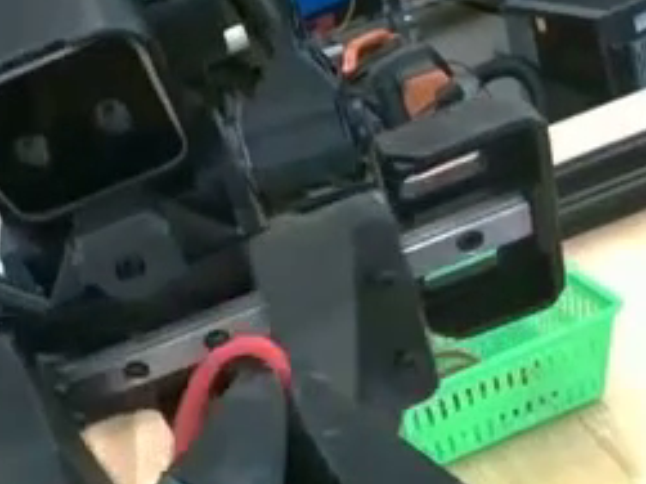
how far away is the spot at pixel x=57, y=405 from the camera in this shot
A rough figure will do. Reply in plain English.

The camera is 173 millimetres from the spot at pixel x=57, y=405.

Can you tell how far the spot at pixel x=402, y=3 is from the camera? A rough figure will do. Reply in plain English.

Maybe 3981 millimetres.

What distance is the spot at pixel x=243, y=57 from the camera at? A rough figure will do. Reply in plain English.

Estimated at 184 millimetres.

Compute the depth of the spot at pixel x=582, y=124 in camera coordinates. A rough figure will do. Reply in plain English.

I'd estimate 734 millimetres.

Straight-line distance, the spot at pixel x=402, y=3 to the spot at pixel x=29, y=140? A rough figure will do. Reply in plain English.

Roughly 3990 millimetres.

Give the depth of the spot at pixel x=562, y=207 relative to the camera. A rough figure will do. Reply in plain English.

About 596 millimetres from the camera.

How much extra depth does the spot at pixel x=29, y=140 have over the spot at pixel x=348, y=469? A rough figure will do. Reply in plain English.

Looks like 86 millimetres.

